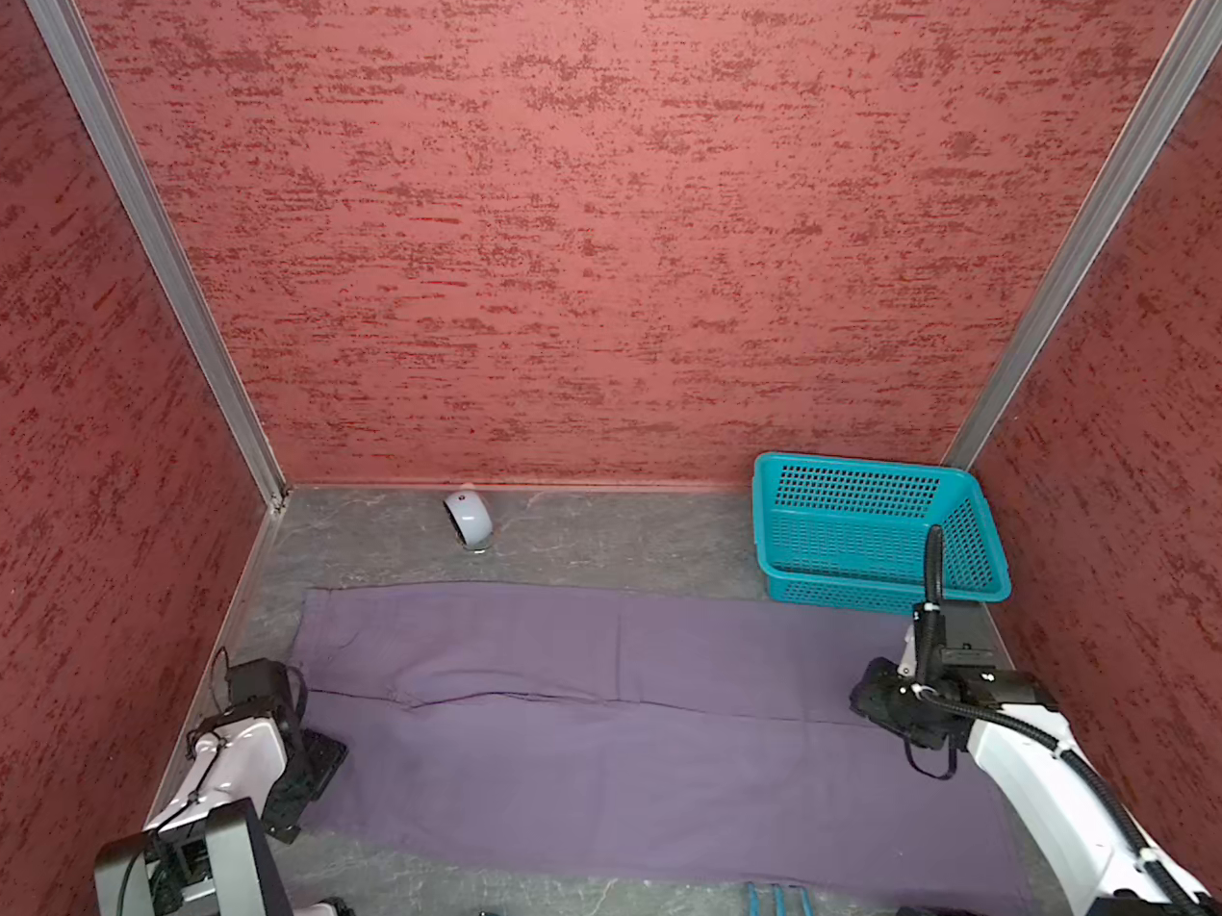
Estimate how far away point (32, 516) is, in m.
0.72
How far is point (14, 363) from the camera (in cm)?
69.6
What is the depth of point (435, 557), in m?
1.14
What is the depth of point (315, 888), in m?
0.82
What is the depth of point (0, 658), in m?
0.68
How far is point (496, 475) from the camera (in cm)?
125.6
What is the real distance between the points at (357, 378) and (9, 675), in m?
0.61
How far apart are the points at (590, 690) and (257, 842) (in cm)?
56.5
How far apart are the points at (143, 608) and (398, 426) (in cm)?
47.1
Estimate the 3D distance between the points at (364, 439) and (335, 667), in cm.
41.2
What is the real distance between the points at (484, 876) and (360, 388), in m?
0.74
